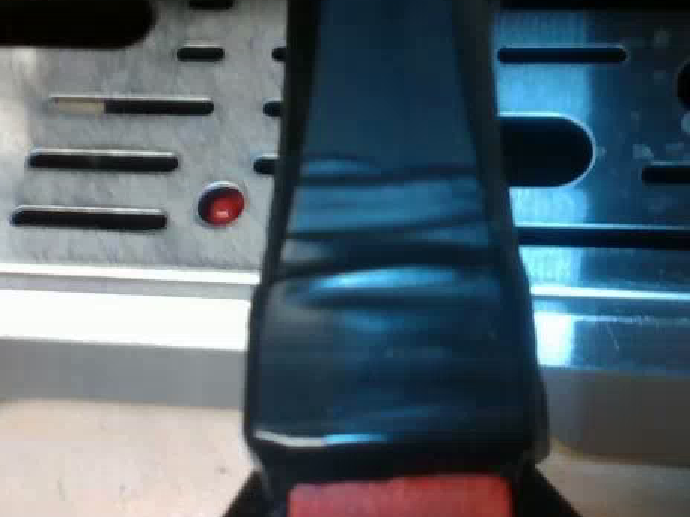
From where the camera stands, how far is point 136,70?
231 mm

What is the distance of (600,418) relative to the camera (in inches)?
8.17

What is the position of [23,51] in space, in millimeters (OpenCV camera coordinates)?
(-82, -53, 238)

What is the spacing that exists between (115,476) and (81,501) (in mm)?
11

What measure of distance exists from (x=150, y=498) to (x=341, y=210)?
0.541 ft

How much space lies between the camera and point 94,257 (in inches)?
8.30

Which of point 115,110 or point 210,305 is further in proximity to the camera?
point 115,110

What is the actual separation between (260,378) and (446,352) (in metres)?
0.019

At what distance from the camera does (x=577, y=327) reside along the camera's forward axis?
0.626ft

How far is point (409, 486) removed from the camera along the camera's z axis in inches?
3.26

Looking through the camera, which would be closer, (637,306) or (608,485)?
(637,306)

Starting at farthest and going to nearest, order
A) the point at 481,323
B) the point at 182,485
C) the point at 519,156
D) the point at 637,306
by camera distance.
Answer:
the point at 182,485, the point at 519,156, the point at 637,306, the point at 481,323

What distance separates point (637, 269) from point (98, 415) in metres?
0.150

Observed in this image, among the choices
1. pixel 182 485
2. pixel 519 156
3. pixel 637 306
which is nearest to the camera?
pixel 637 306

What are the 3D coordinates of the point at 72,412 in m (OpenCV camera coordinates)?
(-0.076, 0.043, 0.254)

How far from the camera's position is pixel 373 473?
0.085 metres

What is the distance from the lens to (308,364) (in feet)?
0.292

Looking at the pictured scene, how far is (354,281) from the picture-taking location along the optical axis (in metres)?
0.094

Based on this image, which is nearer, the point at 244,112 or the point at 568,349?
the point at 568,349

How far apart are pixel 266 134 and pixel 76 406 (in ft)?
0.322

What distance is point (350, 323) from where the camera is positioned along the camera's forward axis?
9.1cm

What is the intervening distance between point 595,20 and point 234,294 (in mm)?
107

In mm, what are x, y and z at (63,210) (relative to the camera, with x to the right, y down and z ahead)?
(-66, -11, 216)
